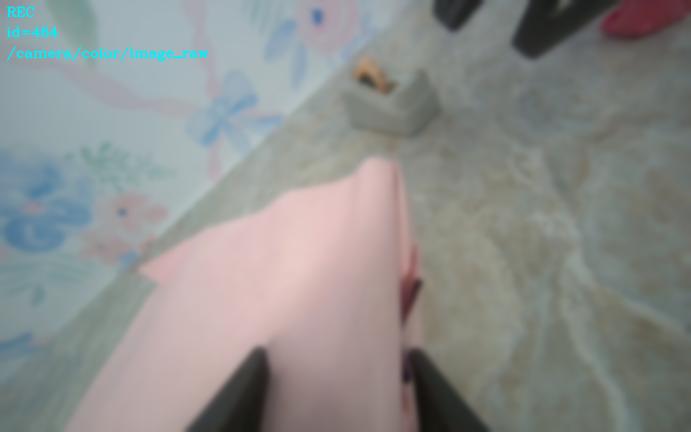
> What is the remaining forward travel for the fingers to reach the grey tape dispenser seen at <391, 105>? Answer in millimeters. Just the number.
217
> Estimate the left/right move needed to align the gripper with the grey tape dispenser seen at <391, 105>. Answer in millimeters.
right: 53
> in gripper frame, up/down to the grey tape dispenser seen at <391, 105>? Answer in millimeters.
up: 73
